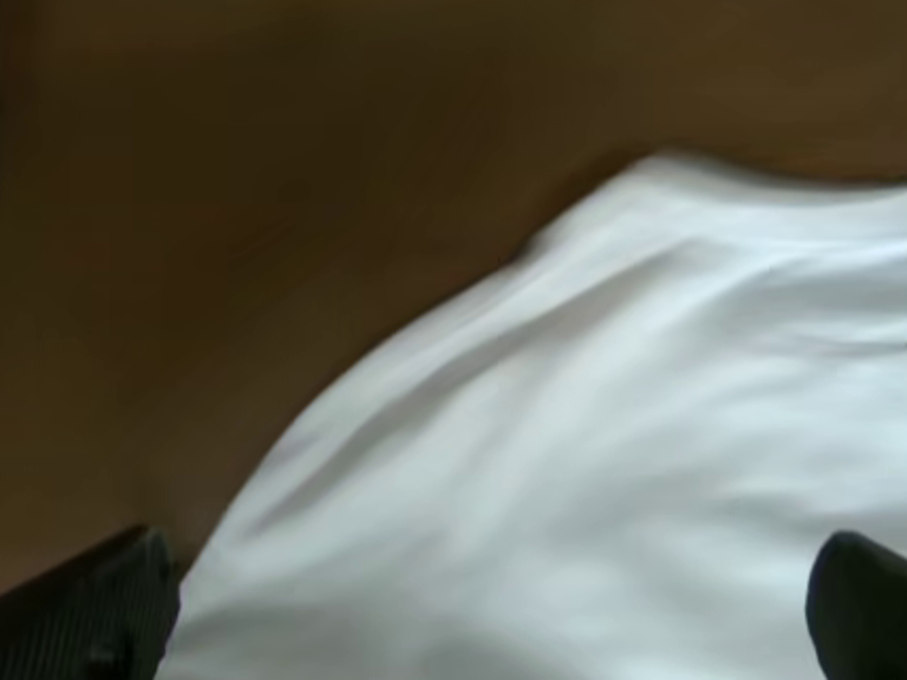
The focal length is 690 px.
### How much does the wrist need to advance for the fingertips to be even with the white cloth located at 763,367? Report lengths in mm.
146

### Side of the white cloth located at 763,367 with respect to the end effector: left or right?
right

